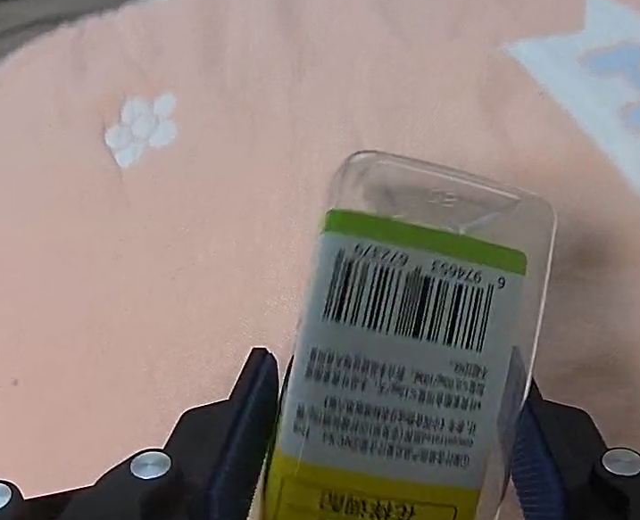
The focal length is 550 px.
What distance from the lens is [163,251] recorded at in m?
0.213

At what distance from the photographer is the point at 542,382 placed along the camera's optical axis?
16.3 centimetres

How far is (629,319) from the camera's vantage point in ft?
0.548

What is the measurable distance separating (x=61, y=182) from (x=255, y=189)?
0.335 ft

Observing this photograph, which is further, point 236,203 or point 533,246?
point 236,203

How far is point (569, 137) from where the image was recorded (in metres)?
0.210

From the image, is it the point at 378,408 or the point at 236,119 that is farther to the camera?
the point at 236,119

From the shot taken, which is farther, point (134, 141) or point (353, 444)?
point (134, 141)

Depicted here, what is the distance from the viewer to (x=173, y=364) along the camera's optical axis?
0.187m

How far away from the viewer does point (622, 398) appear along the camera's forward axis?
0.508 ft

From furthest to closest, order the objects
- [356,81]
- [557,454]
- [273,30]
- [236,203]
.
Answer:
[273,30], [356,81], [236,203], [557,454]

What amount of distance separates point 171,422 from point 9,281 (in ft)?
0.352

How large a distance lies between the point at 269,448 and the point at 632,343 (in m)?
0.131

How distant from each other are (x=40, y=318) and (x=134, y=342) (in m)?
0.049

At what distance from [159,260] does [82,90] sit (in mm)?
133

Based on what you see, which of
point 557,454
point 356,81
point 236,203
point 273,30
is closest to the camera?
point 557,454

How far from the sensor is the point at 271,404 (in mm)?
107

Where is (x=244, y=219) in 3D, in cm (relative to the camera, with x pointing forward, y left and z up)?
(21.4, 3.0, 1.5)

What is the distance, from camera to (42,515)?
0.249 ft

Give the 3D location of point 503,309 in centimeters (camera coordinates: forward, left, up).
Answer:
(9.3, -3.2, -0.9)

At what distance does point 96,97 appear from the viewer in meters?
0.270

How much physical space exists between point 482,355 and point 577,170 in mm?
142

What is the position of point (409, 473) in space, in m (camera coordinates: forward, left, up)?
(0.088, -0.014, -0.037)
